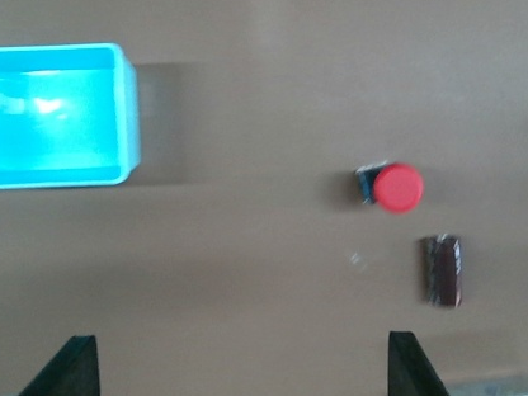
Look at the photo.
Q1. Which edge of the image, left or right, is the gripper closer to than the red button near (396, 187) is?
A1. Left.

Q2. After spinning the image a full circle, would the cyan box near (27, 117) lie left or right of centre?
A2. Left.

